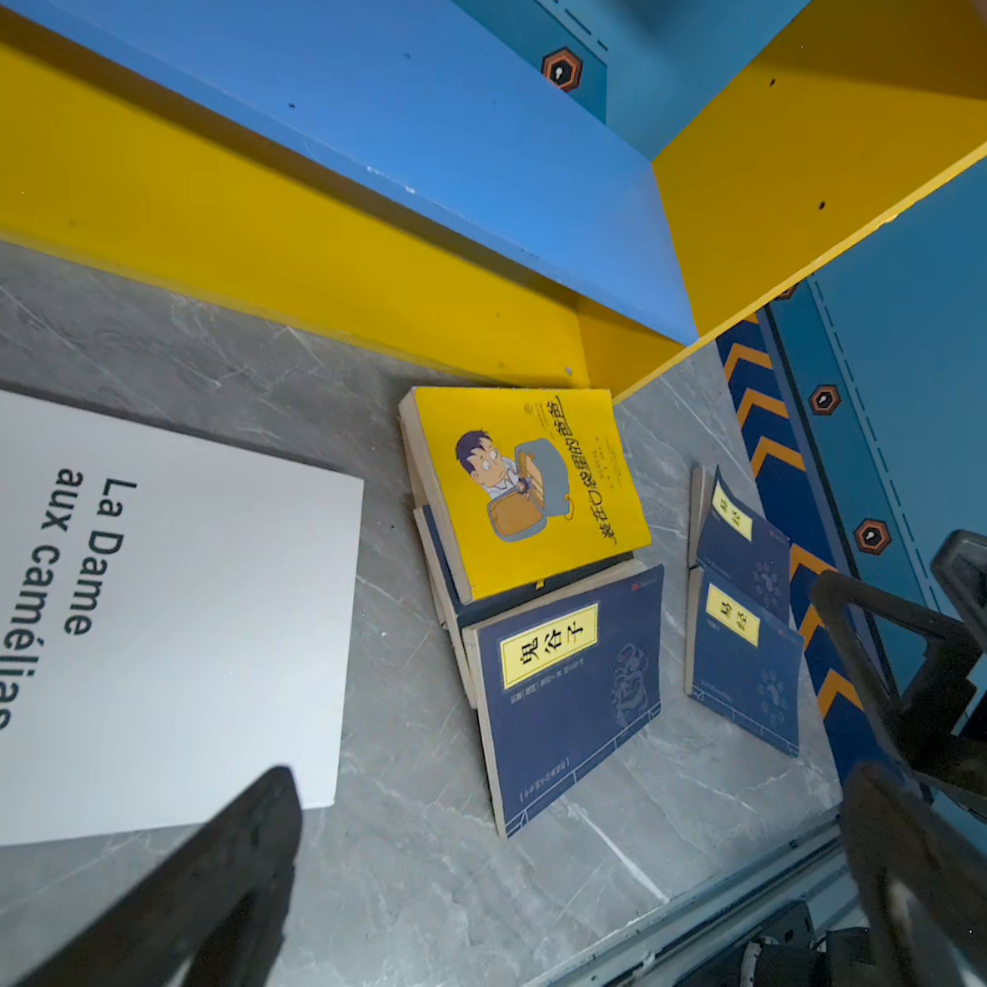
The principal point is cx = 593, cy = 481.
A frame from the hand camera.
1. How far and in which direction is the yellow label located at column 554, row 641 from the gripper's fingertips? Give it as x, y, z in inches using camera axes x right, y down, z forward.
(-0.6, 2.3, 12.1)
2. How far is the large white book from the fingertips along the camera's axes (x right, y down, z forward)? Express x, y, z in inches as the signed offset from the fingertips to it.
(-8.7, -0.2, 6.1)
